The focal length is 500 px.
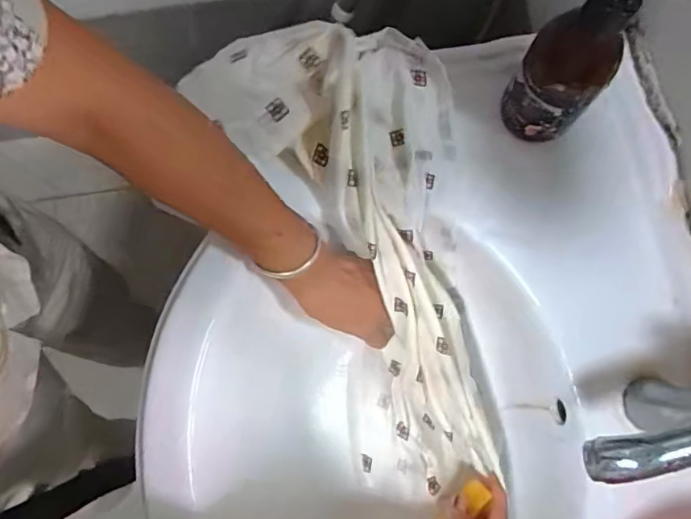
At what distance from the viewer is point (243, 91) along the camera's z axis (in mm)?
394

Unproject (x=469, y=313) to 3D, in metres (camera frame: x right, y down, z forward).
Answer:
(0.128, 0.056, 0.522)

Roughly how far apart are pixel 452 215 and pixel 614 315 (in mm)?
160

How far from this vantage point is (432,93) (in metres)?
0.455

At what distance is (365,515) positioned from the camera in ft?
1.668

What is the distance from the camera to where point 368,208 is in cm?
42.4

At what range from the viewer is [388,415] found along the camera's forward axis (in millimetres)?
520

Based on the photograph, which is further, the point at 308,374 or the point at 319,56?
the point at 308,374

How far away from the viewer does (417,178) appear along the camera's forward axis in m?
0.440

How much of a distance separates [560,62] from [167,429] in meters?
0.490

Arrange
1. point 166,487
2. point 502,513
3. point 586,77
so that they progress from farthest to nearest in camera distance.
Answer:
1. point 166,487
2. point 502,513
3. point 586,77

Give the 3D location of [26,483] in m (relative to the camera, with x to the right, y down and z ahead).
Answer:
(-0.295, 0.207, 0.465)

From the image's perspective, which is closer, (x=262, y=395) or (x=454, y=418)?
(x=454, y=418)

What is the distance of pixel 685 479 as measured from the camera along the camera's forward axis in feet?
1.331

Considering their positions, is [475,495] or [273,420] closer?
[475,495]

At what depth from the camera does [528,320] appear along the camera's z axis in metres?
0.454

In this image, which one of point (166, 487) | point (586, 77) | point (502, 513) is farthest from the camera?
point (166, 487)

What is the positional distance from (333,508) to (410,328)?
20.8 centimetres

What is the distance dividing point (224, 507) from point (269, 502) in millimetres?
44

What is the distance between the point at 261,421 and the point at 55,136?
338mm

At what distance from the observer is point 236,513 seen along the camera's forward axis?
19.57 inches

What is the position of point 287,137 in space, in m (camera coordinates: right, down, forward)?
(-0.049, -0.104, 0.429)

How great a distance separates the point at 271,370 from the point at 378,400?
0.117m
